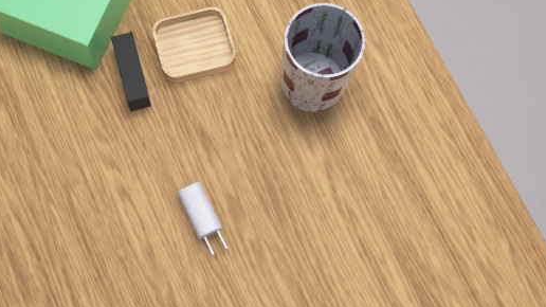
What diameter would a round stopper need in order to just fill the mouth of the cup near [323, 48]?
about 0.062 metres

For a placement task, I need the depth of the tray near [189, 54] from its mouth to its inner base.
about 0.012 metres

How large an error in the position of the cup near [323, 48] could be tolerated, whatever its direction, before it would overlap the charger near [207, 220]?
about 0.114 metres

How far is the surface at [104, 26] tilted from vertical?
about 0°

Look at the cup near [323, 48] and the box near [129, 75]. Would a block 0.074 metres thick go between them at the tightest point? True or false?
true

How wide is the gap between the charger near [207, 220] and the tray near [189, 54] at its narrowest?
about 0.101 metres

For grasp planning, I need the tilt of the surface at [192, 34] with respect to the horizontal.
about 0°

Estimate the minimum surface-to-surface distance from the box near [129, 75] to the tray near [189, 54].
about 0.018 metres

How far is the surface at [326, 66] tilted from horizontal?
about 0°

